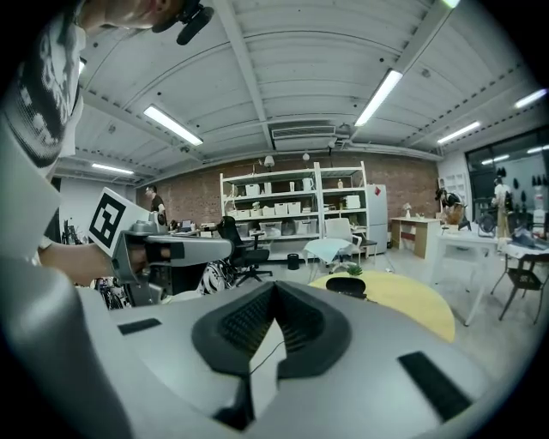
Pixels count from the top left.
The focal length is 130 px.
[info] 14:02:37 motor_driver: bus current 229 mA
Which of these two is further from the camera: the surface at (242, 172), the point at (346, 287)? Reply in plain English.
The surface at (242, 172) sits farther back.
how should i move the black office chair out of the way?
roll it gently by the backrest
From the camera's point of view, is the surface at (297, 229) more than 1 m away? Write 1 for yes and 0 for no.
1
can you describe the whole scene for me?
it's a large indoor room with a white ceiling, long strip lights and a brick wall at the back. white shelves full of items stand against the wall, with desks, chairs and a yellow round surface in front of them. someone is close to the camera on the left, and other people are further back.
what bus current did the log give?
229 mA
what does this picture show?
a fisheye view over a grey gripper in a workshop-like room with shelves, desks, chairs and a few people.
